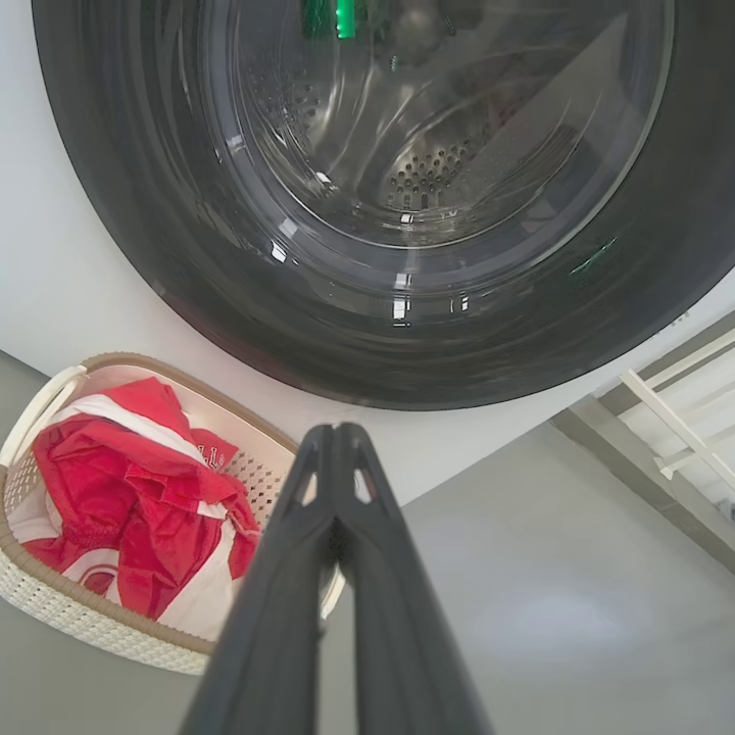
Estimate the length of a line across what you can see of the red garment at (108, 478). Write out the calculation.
True size ≈ 18.4 cm
Edge pixels: (50, 426), (203, 563)
Size in the image = √((203 − 50)² + (563 − 426)²) = 205 px
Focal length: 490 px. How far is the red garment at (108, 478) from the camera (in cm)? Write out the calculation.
Distance from the camera = focal length × true size / size in the image = 490 × 18.4 / 205 = 44.0 cm
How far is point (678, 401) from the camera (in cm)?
165.0
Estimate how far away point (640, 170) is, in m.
0.336
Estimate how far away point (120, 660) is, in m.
0.460
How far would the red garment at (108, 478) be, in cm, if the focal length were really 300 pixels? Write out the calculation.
Distance from the camera = focal length × true size / size in the image = 300 × 18.4 / 205 = 26.9 cm
